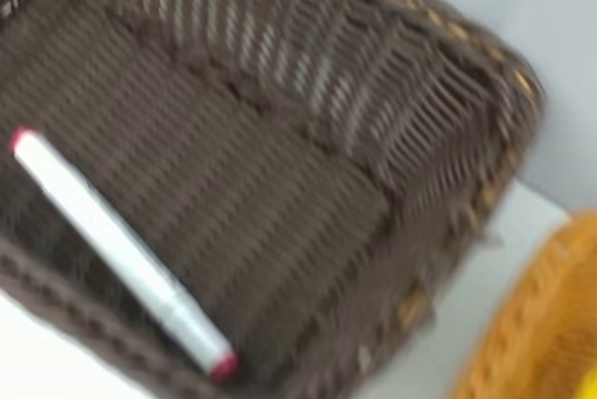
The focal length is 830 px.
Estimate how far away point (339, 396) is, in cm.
29.3
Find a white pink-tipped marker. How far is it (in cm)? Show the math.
Pixel: (122, 251)
Edges: (16, 130), (231, 373)
Size in the image = √((231 - 16)² + (373 - 130)²) = 324 px
Real size ≈ 16.4 cm
Depth = focal length × real size / size in the image = 830 × 16.4 / 324 = 42.0 cm
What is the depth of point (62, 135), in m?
0.431
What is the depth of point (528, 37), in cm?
34.9
